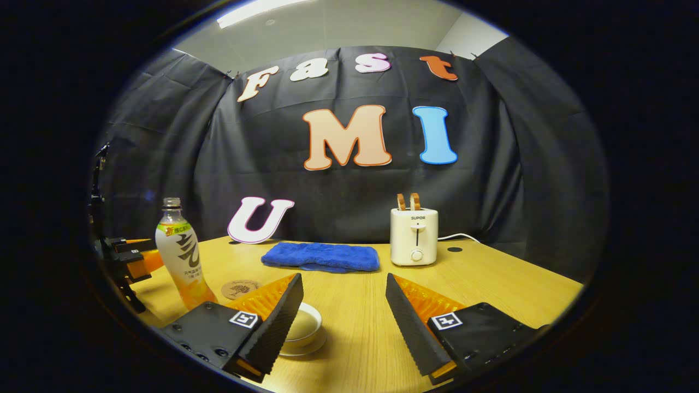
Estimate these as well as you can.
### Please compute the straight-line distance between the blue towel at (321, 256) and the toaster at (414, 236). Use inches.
They're about 9.9 inches apart.

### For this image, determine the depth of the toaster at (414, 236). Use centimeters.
I'd say 42.5 centimeters.

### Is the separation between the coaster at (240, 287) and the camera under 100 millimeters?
no

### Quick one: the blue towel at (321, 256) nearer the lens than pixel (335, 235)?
yes

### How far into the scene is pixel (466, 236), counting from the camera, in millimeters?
Pixel (466, 236) sits about 621 millimeters away.

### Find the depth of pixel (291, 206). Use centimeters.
The depth is 78.6 centimeters.

